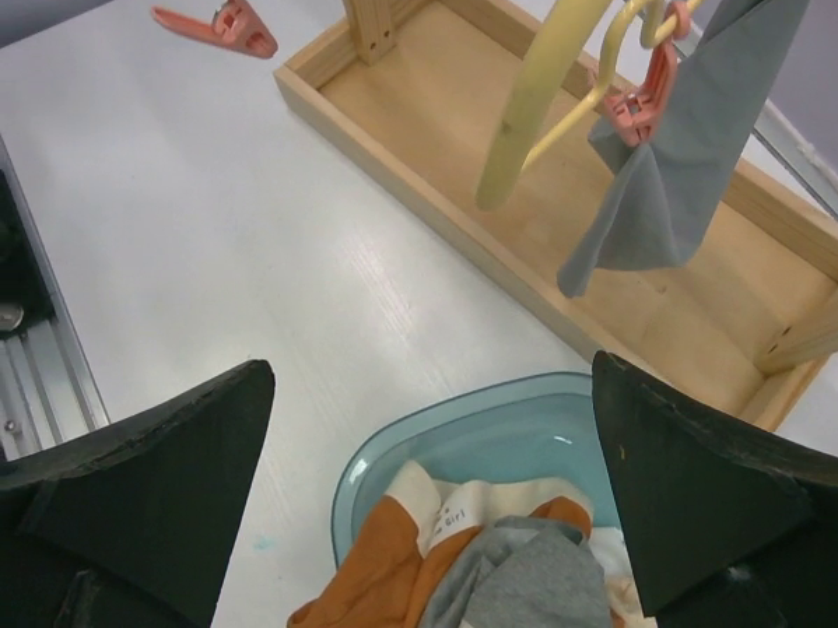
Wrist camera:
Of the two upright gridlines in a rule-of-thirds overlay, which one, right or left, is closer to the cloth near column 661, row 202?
right
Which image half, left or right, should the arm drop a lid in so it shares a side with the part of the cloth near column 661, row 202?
right
